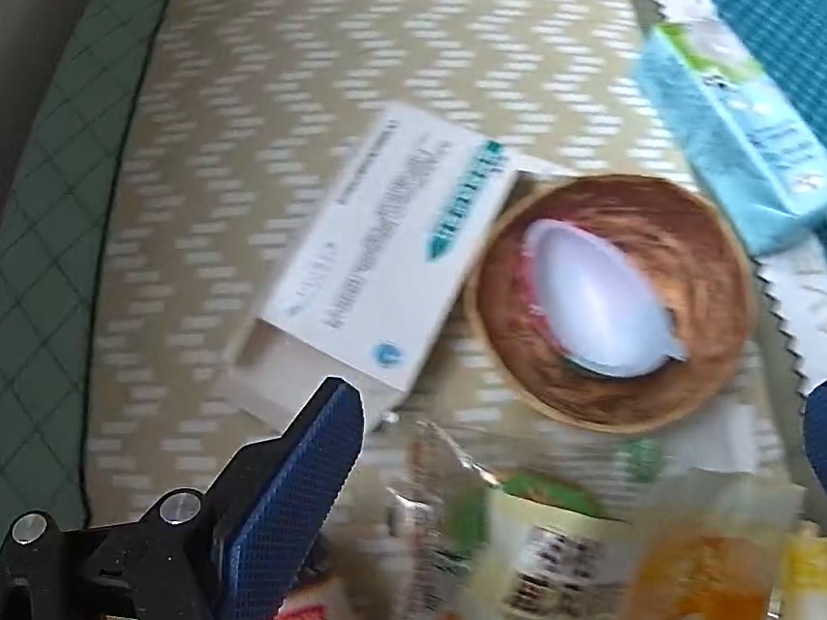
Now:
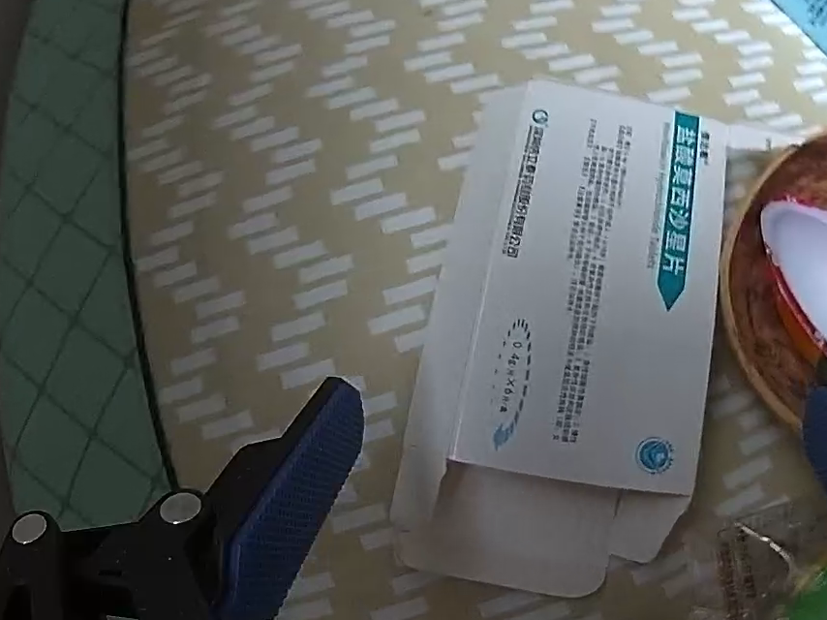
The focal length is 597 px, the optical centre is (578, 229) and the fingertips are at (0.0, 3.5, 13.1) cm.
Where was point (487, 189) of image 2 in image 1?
[355, 172]
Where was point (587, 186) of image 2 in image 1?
[405, 173]
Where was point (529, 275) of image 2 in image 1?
[347, 218]
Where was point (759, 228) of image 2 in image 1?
[529, 233]
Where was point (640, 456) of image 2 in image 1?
[377, 352]
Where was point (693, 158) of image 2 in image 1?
[487, 171]
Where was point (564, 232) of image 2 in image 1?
[378, 196]
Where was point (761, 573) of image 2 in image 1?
[443, 470]
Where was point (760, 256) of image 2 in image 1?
[528, 255]
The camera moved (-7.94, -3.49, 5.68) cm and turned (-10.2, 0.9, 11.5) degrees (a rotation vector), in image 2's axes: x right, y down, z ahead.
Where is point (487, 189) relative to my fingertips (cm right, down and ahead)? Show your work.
In image 1: (355, 172)
Lens distortion: too large to triangulate
Estimated depth ≈ 17.8 cm
Right of the camera = (x - centre x) × depth / focal length = (487 - 578) × 17.8 / 597 = -2.7 cm
Down from the camera = (y - centre y) × depth / focal length = (189 - 229) × 17.8 / 597 = -1.2 cm
From the fingertips = (right, down, depth) - fingertips = (-2.7, -1.2, 17.8) - (0.0, 3.5, 13.1) = (-2.7, -4.7, 4.7) cm
Would closing now pinch that exact spot? no
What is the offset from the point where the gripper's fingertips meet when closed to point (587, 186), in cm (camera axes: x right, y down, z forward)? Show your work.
In image 1: (405, 173)
Lens distortion: small
Corrected for the turn = (405, 173) rotated by (10.2, -0.9, -11.5) degrees = (371, 101)
Disparity in x = 371 - 587 = -216 px
Pixels from centre = 371 - 578 = -207 px
Depth = (focal length × move right - pixels from centre × move ahead) / disparity = (597 × (-7.94) - (-207) × 5.68) / (-216) = (-4740.18 - (-1175.76)) / (-216) = -3564.42 / (-216) = 16.5 cm
Right of the camera = (x - centre x) × depth / focal length = (587 - 578) × 16.5 / 597 = 0.2 cm
Down from the camera = (y - centre y) × depth / focal length = (186 - 229) × 16.5 / 597 = -1.2 cm
From the fingertips = (right, down, depth) - fingertips = (0.2, -1.2, 16.5) - (0.0, 3.5, 13.1) = (0.2, -4.7, 3.4) cm
Would closing now pinch that exact spot? no
